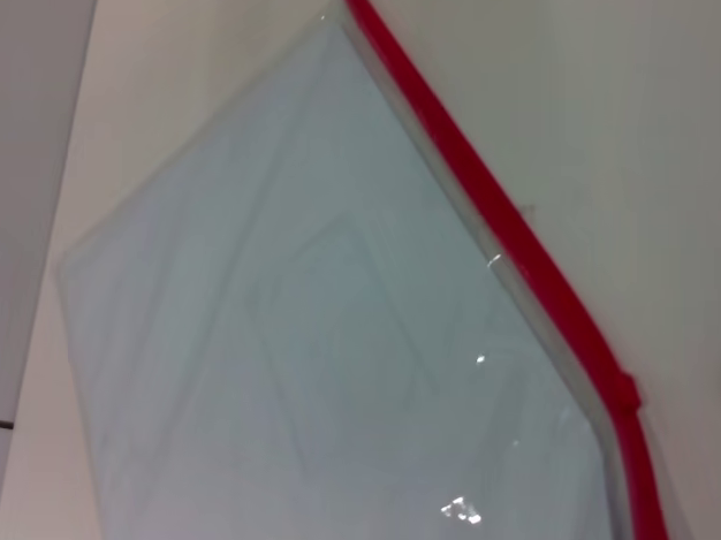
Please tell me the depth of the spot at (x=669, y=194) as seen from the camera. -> About 0.245 meters.
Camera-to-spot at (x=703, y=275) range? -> Somewhere near 0.234 meters.
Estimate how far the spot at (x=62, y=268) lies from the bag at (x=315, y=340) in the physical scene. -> Just about 0.210 meters.
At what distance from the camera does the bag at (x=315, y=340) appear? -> 0.324 meters or so.
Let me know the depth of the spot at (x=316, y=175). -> Roughly 0.343 meters from the viewpoint.
